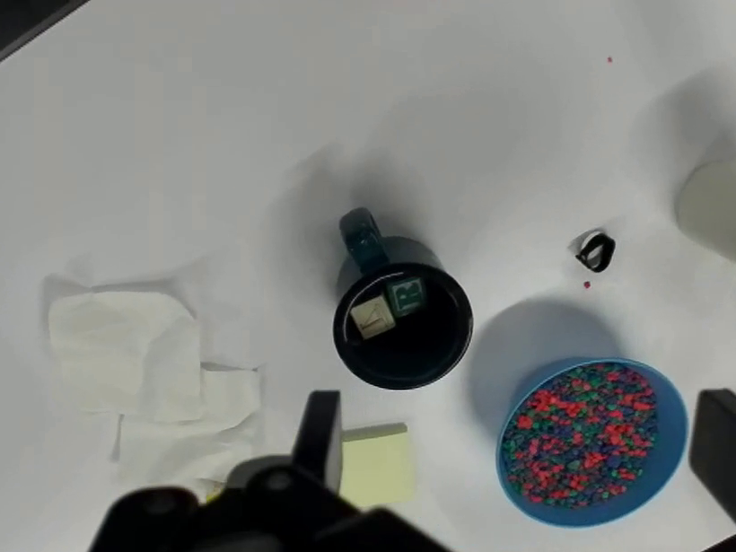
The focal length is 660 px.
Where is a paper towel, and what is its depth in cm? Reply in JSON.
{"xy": [129, 360], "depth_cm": 57.2}
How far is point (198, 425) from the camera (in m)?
0.599
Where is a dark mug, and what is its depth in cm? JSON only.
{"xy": [402, 346], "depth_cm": 52.4}
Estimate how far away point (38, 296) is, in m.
0.543
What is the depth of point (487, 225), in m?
0.561
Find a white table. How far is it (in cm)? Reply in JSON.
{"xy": [178, 180], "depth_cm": 51.8}
